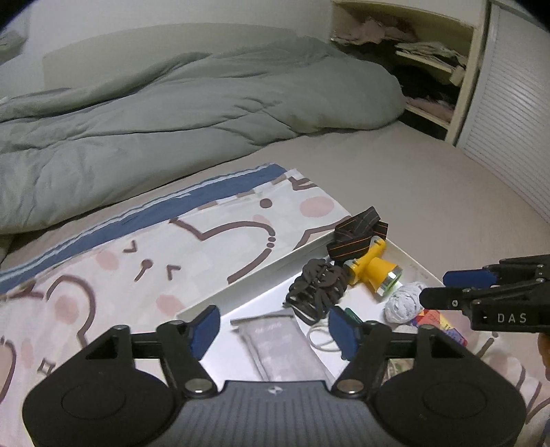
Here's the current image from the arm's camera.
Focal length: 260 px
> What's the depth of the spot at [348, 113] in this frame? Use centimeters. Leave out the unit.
77.1
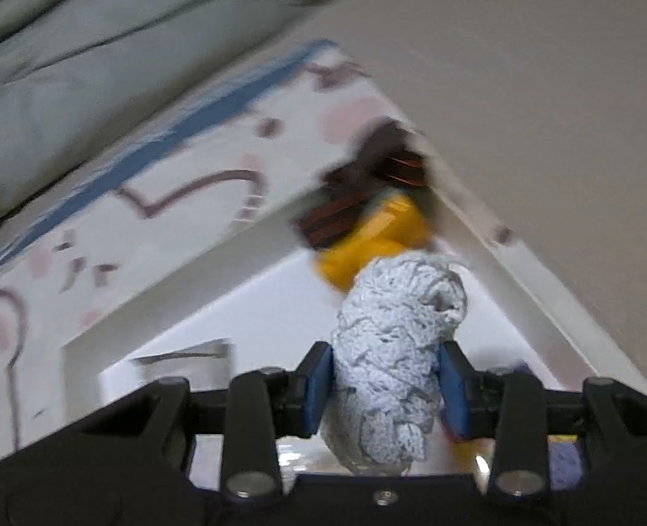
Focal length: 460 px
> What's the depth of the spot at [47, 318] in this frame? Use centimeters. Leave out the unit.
41.2
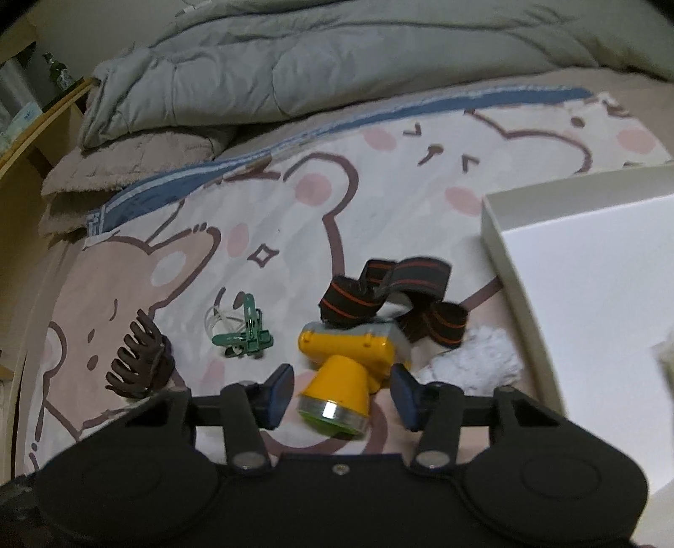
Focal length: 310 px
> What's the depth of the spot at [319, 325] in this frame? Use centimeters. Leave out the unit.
22.3
